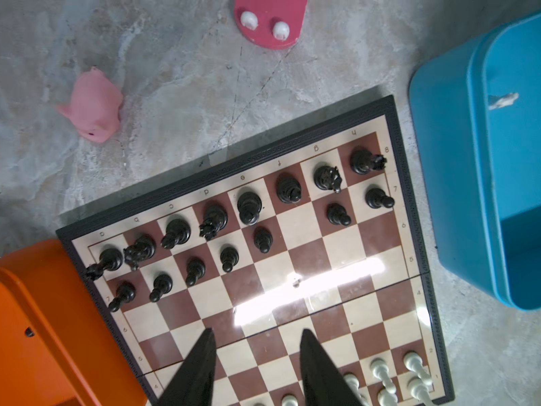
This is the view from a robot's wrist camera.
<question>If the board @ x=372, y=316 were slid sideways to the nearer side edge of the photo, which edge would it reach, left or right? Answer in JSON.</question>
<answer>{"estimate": "right"}</answer>
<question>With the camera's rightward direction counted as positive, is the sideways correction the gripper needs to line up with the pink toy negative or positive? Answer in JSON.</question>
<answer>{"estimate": "negative"}</answer>
